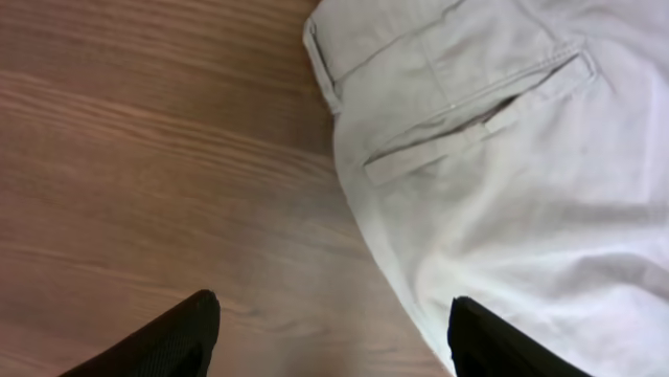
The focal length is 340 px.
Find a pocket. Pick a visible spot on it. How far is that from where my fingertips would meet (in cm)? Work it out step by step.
Where the fingertips would meet: at (332, 309), depth ≈ 9.5 cm
Pocket: at (551, 83), depth ≈ 20.7 cm
Ahead = object depth - fingertip depth = 20.7 - 9.5 = 11.2 cm
Right of the fingertips ≈ 13.4 cm
Down from the fingertips ≈ -9.9 cm
Total distance = √(ahead² + right² + down²) = √(11.2² + 13.4² + (-9.9)²) = 20.1 cm
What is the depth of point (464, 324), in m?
0.085
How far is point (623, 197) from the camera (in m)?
0.224
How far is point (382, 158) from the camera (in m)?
0.241
